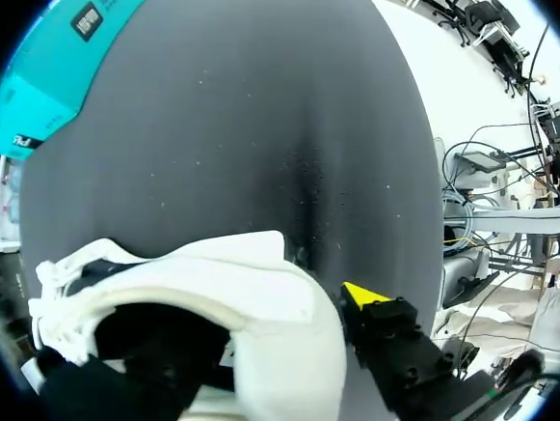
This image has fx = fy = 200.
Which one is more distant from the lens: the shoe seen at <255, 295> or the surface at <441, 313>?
The surface at <441, 313>.

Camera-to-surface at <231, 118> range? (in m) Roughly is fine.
0.15 m.

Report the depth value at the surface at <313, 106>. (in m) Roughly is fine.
0.15 m.

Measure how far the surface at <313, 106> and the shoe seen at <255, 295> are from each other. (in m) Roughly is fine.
0.15 m.

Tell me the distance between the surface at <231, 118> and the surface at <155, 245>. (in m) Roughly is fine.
0.12 m.

